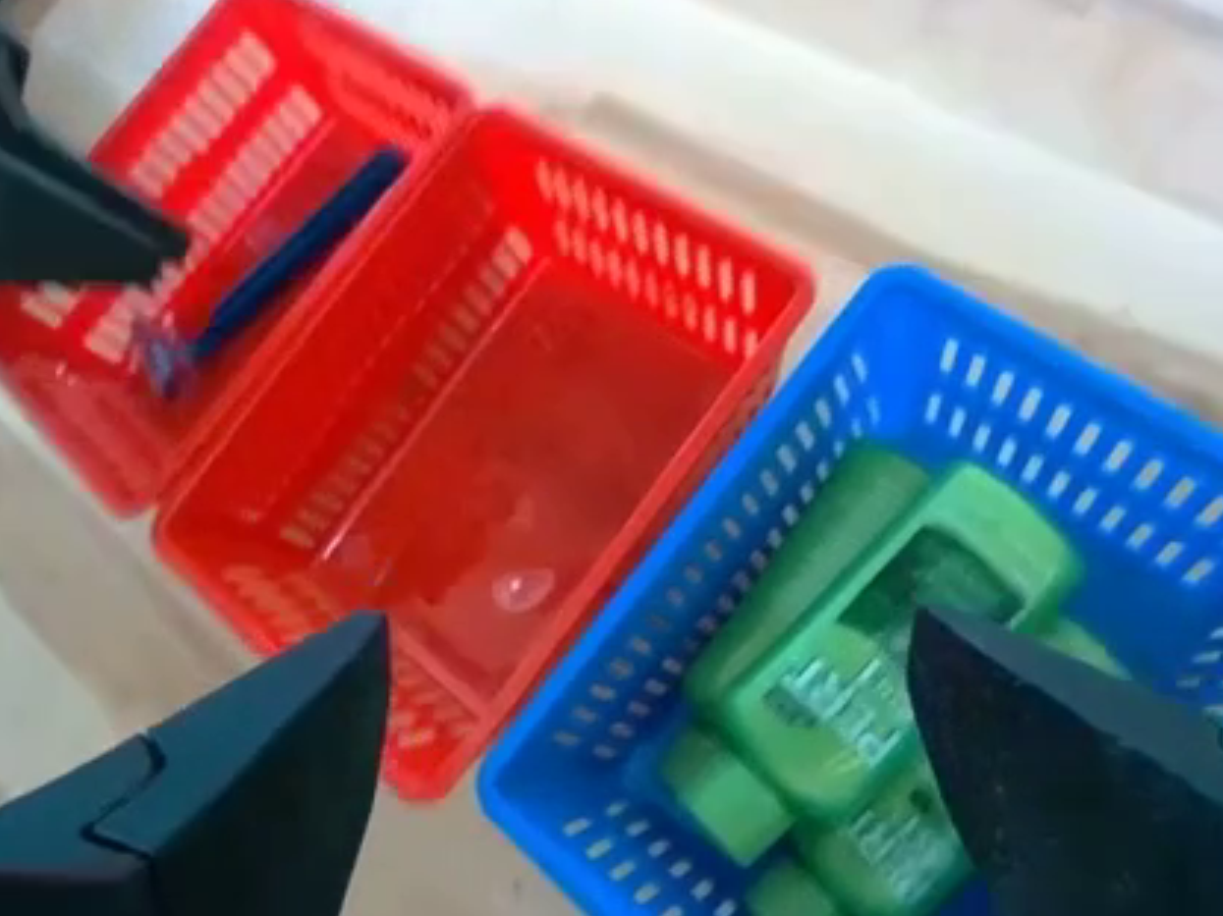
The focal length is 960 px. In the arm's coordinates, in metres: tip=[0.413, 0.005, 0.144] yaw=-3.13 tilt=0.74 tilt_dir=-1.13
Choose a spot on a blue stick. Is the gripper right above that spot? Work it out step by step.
Blue stick: pixel (281, 251)
Going straight down, the gripper lands at: (806, 722)
Error right in the picture ≈ -0.174 m
Error up in the picture ≈ 0.167 m
Picture right, in the arm's axes = (cos(yaw), sin(yaw)) = (cos(-3.13), sin(-3.13)) = (-1.000, -0.012)
Picture up, in the arm's axes = (-sin(yaw), cos(yaw)) = (0.012, -1.000)
Move = error right · picture right + error up · picture up = -0.174 · (-1.000, -0.012) + 0.167 · (0.012, -1.000) = (0.176, -0.165) m
New position = tip + move = (0.413, 0.005) + (0.176, -0.165) = (0.589, -0.160) m
Length of the move = √(0.176² + (-0.165)²) = 0.241 m
Lined up (within 0.02 m)? 0.241 ≥ 0.02, so no
